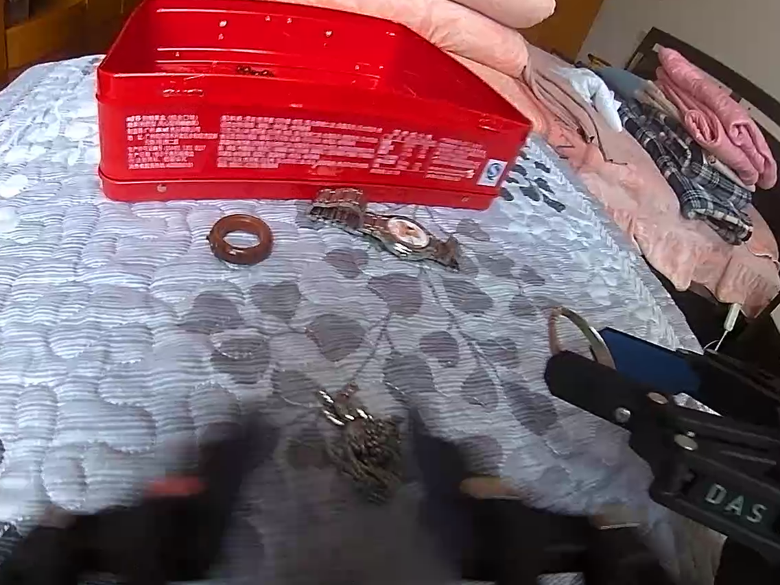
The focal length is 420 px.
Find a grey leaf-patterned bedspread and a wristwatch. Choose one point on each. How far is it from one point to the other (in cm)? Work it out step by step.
Grey leaf-patterned bedspread: pixel (38, 341), depth ≈ 13.3 cm
Wristwatch: pixel (343, 208), depth ≈ 21.4 cm
Difference in the image plane ≈ 13.5 cm
Depth difference = 21.4 − 13.3 = 8.1 cm
Distance = √(difference in the image plane² + depth difference²) = √(13.5² + 8.1²) = 15.7 cm
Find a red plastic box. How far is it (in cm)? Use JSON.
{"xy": [221, 96], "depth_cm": 16.5}
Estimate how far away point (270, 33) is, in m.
0.334
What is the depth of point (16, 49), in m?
1.124
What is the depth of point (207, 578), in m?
0.101
